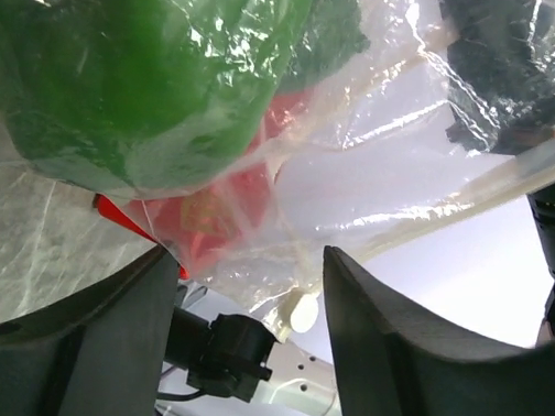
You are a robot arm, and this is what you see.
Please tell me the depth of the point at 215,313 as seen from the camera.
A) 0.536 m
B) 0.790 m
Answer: B)
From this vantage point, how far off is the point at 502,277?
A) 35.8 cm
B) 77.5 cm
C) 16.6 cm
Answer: B)
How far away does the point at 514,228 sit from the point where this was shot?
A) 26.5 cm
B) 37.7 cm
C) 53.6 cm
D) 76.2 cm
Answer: D)
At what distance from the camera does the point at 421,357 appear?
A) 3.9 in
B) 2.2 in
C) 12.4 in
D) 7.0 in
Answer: B)
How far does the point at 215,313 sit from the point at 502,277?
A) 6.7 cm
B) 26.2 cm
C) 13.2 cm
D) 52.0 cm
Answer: D)
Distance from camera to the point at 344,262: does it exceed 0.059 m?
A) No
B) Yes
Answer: B)
